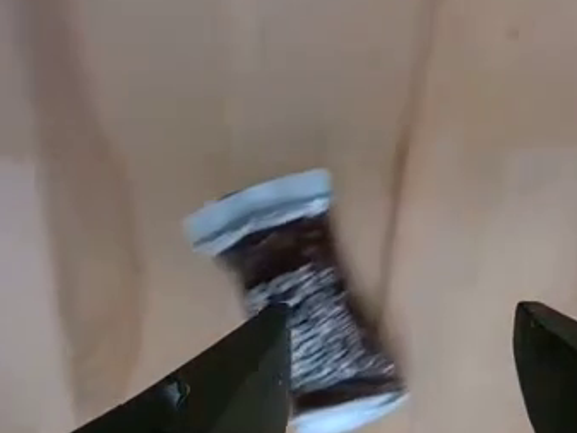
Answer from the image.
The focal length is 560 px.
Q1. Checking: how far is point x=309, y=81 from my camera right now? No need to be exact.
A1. The depth of point x=309, y=81 is 13 centimeters.

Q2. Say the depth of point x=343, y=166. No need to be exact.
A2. The depth at point x=343, y=166 is 13 centimeters.

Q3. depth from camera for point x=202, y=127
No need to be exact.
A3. From the look of it, point x=202, y=127 is 13 centimeters from the camera.

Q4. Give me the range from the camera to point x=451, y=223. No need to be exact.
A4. The camera's distance to point x=451, y=223 comes out to 14 centimeters.

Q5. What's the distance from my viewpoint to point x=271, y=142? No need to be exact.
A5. Measured from the camera, point x=271, y=142 is 13 centimeters away.

